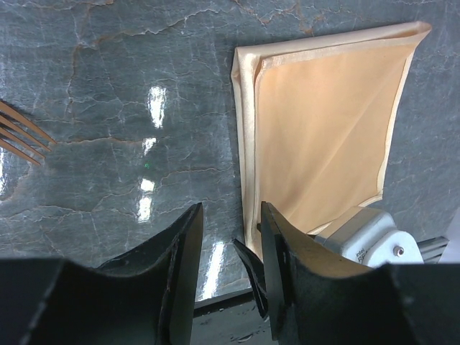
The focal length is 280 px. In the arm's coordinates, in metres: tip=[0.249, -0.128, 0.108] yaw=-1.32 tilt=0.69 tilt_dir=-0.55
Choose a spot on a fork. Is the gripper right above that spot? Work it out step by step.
Fork: pixel (5, 109)
Where the gripper would land: (168, 153)
Gap right in the picture: about -0.095 m
Gap up in the picture: about 0.047 m
Picture right, in the arm's axes = (cos(yaw), sin(yaw)) = (cos(-1.32), sin(-1.32)) = (0.248, -0.969)
Picture up, in the arm's axes = (-sin(yaw), cos(yaw)) = (0.969, 0.248)
Move = gap right * picture right + gap up * picture up = -0.095 * (0.248, -0.969) + 0.047 * (0.969, 0.248) = (0.022, 0.104) m
New position = tip + move = (0.249, -0.128) + (0.022, 0.104) = (0.271, -0.024) m
Length of the move = sqrt(0.022^2 + 0.104^2) = 0.106 m
Lined up (within 0.02 m)? 0.106 >= 0.02, so no
